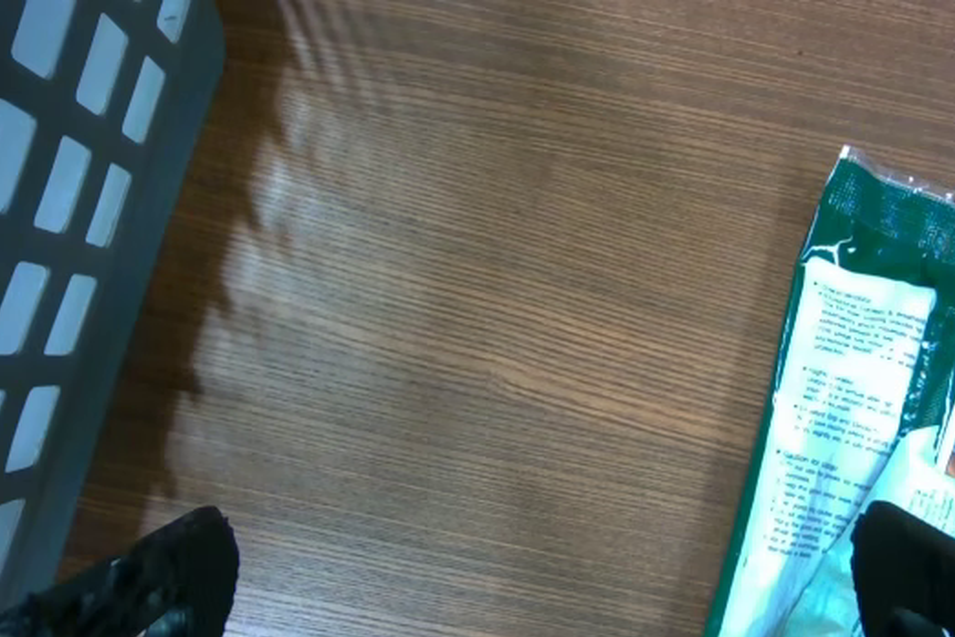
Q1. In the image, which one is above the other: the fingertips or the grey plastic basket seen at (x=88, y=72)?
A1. The grey plastic basket seen at (x=88, y=72) appears above the fingertips in the image.

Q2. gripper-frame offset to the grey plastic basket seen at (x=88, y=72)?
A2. Shift 0.128 m to the left, 0.065 m up and 0.109 m forward.

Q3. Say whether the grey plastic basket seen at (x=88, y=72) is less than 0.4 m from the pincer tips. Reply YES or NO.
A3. YES.

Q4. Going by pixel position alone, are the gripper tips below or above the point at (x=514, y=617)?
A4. In the photo, the gripper tips are above the point at (x=514, y=617).

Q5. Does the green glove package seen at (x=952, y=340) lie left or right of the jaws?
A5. Right, I think.

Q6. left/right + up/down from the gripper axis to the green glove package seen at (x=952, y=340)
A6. The sideways and vertical offset from the gripper's axis to the green glove package seen at (x=952, y=340) is 0.160 m to the right and 0.033 m down.

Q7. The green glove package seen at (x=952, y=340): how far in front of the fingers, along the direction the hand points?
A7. I'd say 0.136 m.

